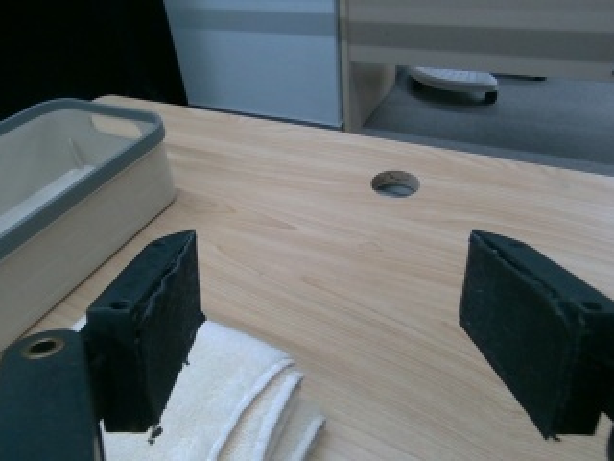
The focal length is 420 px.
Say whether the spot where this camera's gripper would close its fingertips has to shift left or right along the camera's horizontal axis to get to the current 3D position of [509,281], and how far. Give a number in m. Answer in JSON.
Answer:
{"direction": "right", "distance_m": 0.033}

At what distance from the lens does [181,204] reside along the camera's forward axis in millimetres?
444

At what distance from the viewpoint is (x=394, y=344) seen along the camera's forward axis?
294 millimetres

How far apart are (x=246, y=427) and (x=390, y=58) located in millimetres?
1394

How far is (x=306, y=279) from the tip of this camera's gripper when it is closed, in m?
0.238

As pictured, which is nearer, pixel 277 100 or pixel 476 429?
pixel 476 429

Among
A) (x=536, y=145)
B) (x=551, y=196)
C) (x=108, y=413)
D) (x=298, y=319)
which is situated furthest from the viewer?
(x=536, y=145)

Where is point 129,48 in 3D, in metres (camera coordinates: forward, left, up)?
(1.420, 0.616, 0.629)

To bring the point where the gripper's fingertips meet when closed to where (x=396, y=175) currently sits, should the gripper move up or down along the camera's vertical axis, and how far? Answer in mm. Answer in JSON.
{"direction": "up", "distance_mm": 65}

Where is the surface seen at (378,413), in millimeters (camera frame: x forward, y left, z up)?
(258, -44, -113)

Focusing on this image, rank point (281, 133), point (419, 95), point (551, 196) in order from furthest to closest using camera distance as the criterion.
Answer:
1. point (419, 95)
2. point (281, 133)
3. point (551, 196)

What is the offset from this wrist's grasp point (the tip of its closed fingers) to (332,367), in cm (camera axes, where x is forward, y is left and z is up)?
(17.1, -1.2, -8.7)

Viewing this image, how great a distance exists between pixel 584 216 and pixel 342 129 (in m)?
1.307

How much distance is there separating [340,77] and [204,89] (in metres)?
0.578

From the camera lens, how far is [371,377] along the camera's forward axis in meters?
0.276

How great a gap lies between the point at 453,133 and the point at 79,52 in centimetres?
132.1

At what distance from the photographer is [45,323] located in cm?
33.3

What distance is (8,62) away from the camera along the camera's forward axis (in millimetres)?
1088

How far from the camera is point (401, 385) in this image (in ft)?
0.888

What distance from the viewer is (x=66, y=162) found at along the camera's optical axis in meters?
0.504

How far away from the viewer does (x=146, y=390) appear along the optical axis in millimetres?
66

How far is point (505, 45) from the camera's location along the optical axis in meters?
1.222

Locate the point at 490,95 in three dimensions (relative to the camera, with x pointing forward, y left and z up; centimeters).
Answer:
(177.2, -77.1, 57.0)

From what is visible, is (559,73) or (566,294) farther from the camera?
(559,73)

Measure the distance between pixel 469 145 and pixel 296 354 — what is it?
1433 millimetres

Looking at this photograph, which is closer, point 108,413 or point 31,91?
point 108,413

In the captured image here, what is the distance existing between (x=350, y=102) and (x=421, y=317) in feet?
4.431
